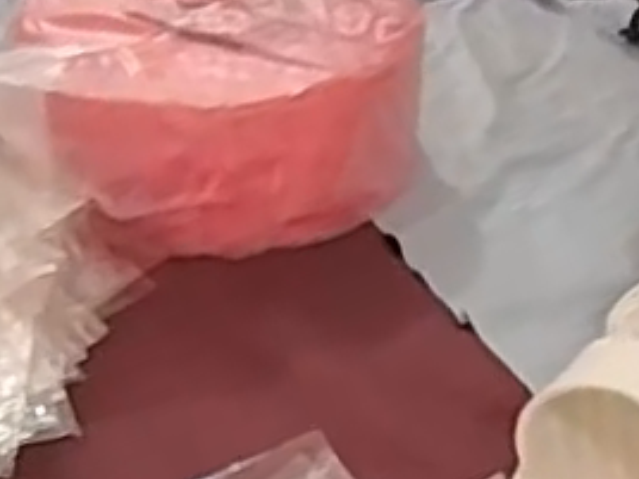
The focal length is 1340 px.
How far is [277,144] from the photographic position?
821mm

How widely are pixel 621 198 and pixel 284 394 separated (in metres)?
0.29

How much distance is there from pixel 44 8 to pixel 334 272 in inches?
10.75

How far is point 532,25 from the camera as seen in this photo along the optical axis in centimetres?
108.1

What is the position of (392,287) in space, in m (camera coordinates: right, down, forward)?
(0.047, 0.031, 0.858)

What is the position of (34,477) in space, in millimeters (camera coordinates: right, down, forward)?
(-151, 127, 724)

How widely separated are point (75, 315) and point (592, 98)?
1.402 feet

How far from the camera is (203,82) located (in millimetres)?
843

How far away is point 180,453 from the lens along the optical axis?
737 mm

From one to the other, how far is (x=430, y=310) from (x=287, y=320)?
0.294 ft

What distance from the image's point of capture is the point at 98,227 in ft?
2.85

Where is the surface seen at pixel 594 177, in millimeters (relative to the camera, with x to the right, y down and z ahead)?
(193, -43, 928)

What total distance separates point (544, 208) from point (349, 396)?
224 mm

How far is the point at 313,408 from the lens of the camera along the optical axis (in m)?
0.76

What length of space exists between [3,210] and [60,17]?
180 mm

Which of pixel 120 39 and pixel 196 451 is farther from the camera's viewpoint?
pixel 120 39

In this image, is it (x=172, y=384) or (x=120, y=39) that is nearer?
(x=172, y=384)

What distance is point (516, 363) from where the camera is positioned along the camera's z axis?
0.79 metres

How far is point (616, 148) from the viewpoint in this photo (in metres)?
0.95

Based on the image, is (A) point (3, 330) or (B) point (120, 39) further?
(B) point (120, 39)

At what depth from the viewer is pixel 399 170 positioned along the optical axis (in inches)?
35.06
